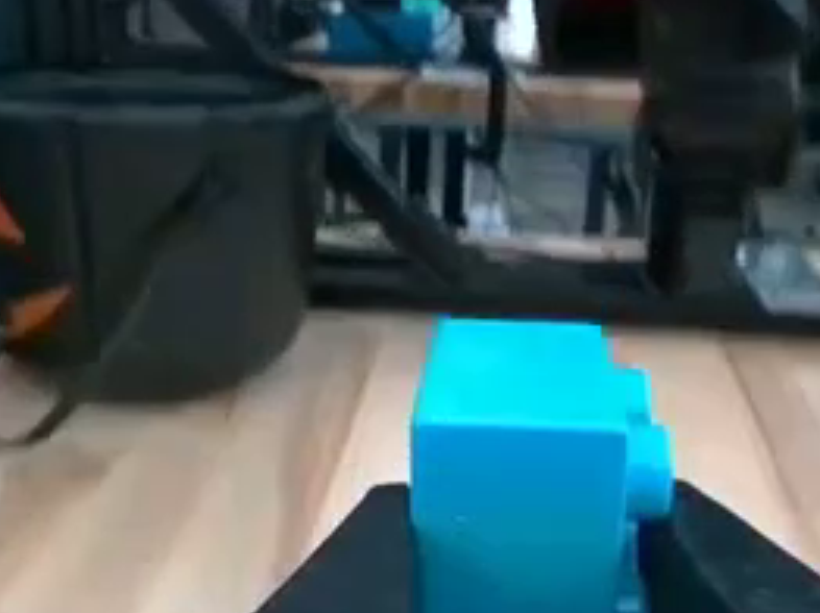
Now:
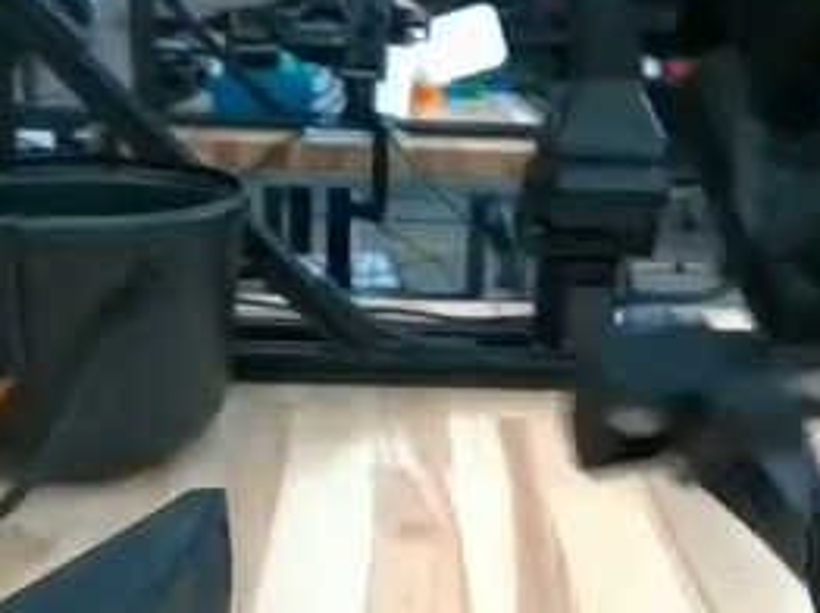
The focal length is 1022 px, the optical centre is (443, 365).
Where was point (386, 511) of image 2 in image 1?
hidden
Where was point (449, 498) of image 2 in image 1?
hidden
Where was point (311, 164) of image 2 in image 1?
[426, 104]
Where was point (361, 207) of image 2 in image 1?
[476, 151]
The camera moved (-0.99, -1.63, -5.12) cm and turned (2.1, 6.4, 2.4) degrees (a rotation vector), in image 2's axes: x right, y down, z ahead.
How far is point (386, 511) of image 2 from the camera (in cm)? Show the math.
Match in image 1: hidden, so can't triangulate
Depth ≈ 48.7 cm
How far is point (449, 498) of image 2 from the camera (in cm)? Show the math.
Match in image 1: hidden, so can't triangulate
Depth ≈ 50.4 cm
